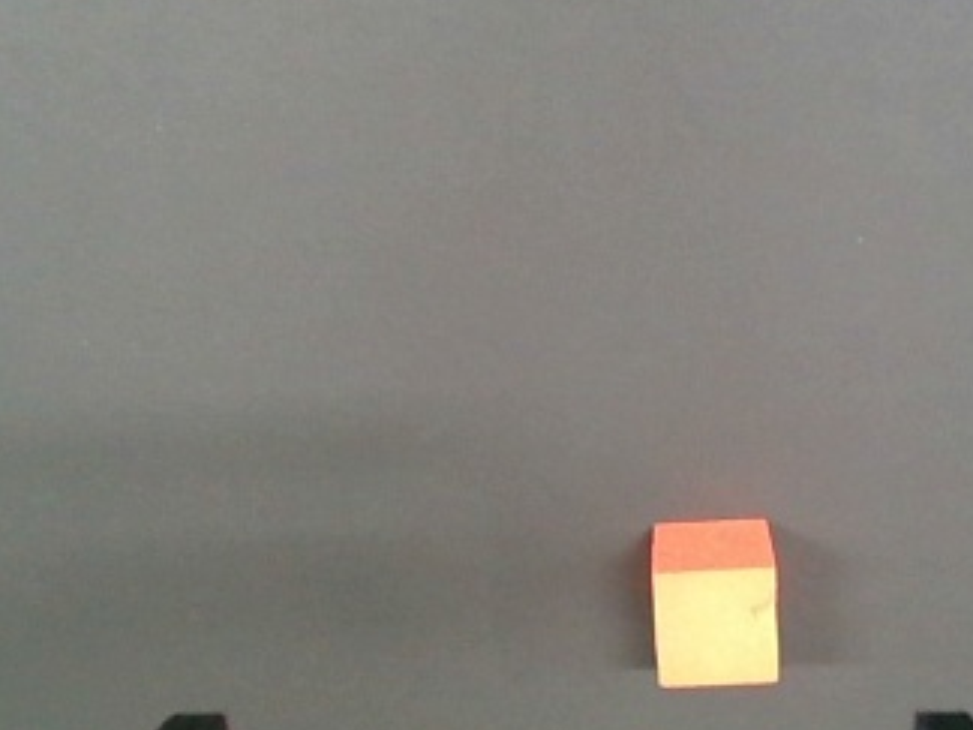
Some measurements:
Prompt: Would shoving the orange block seen at (716, 566) leftward bring it closer to the middle of the picture? Return JSON.
Response: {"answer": "yes"}

Prompt: Suppose the photo fades out column by column, beginning on the left. Is the orange block seen at (716, 566) gone before the middle of the picture? Return JSON.
Response: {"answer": "no"}

